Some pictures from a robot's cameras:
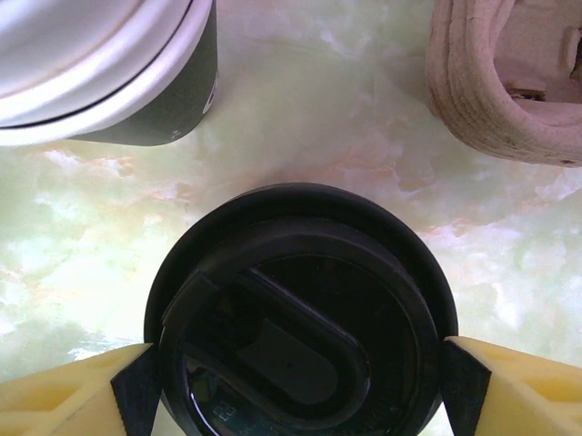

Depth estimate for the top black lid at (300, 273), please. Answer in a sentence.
It's 8.5 cm away.

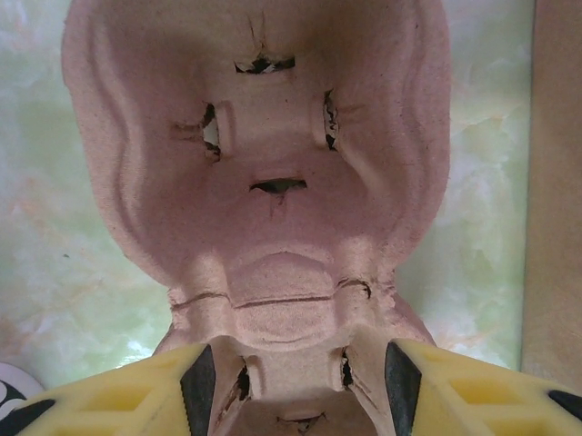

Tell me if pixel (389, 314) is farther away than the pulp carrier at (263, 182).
No.

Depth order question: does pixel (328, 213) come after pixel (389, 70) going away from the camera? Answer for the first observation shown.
No.

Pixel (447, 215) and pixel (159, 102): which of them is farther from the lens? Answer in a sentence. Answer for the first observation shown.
Pixel (447, 215) is deeper.

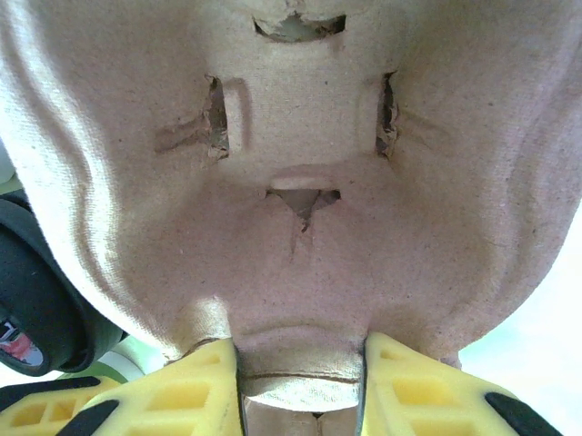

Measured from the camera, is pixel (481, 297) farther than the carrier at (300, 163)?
No.

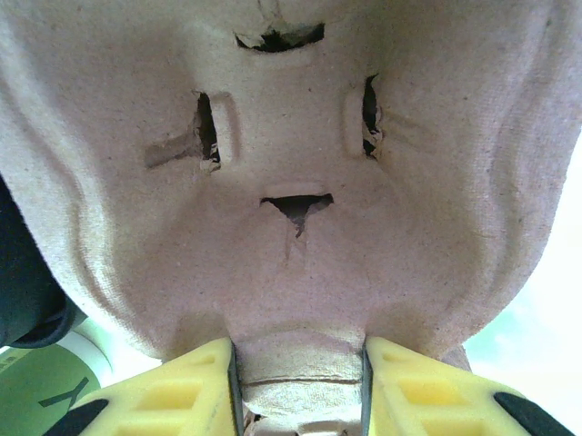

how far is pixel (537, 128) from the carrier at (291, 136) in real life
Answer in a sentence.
It's about 5.6 cm.

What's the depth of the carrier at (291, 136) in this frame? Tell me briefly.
9.7 cm or so.

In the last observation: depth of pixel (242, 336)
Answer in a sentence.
That's 8.2 cm.

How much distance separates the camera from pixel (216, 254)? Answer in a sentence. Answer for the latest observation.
It's 9.4 cm away.

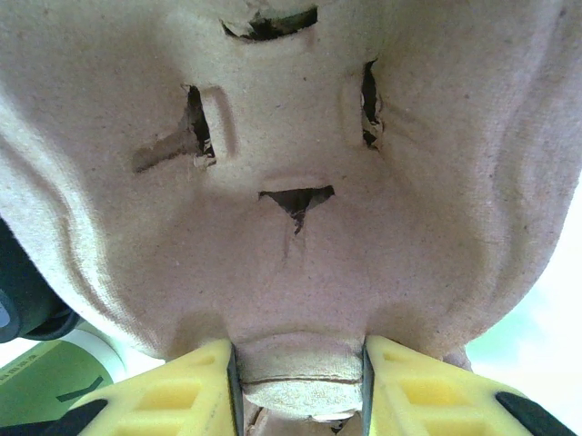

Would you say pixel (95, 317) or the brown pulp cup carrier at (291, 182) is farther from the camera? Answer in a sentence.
The brown pulp cup carrier at (291, 182) is the farther one.

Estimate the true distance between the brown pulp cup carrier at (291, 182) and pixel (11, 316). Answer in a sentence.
It's about 9.1 cm.

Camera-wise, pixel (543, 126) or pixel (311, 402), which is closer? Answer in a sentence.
Pixel (543, 126) is in front.

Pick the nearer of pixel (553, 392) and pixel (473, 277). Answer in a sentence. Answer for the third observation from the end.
Pretty sure it's pixel (473, 277).

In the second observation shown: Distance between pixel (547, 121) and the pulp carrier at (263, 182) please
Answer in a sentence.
I'd say 12.7 cm.

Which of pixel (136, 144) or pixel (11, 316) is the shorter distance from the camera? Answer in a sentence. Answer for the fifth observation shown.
Pixel (136, 144) is nearer the lens.

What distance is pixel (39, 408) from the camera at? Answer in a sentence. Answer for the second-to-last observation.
It's 18.8 cm away.

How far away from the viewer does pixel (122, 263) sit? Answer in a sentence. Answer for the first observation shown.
It's 17.6 cm away.

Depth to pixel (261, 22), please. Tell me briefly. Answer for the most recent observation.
Roughly 7.9 cm from the viewpoint.

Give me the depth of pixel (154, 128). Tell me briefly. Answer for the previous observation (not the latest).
8.0 cm.

